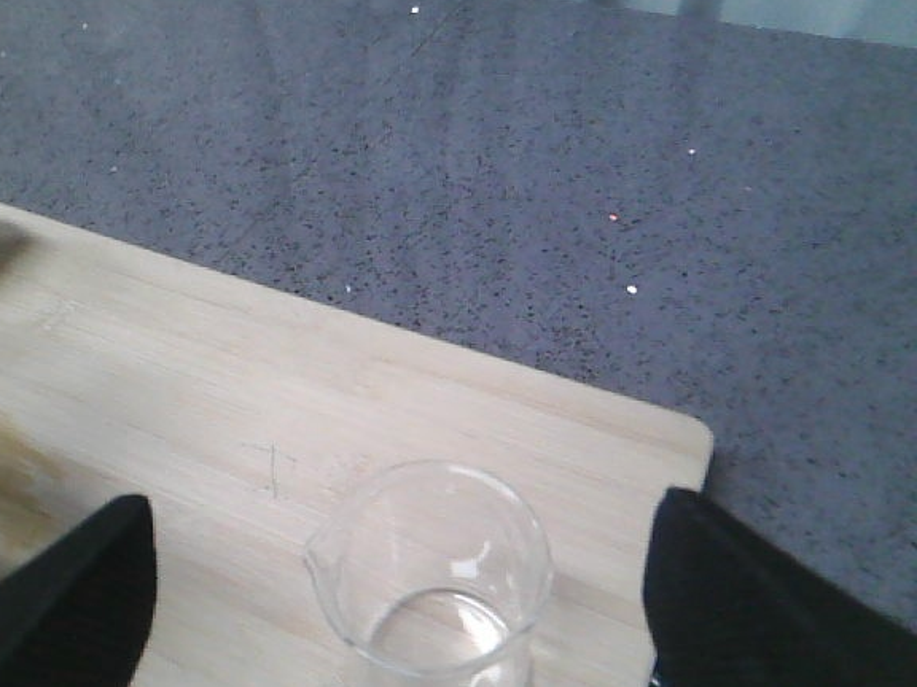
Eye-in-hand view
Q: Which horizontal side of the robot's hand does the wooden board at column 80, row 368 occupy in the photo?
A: Left
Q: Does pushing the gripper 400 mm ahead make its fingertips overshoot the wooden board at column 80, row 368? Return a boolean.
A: True
